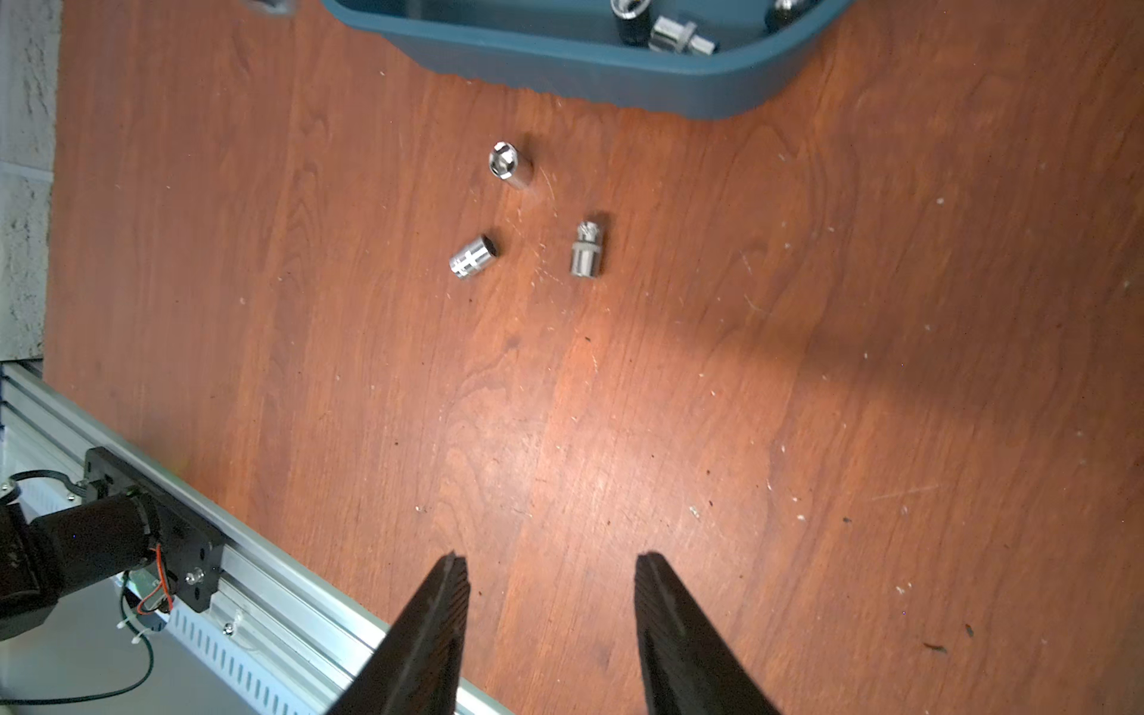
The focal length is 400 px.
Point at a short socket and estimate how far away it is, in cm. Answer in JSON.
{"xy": [474, 257], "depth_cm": 22.3}
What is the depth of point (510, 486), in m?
0.24
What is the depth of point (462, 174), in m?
0.24
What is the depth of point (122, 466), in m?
0.38
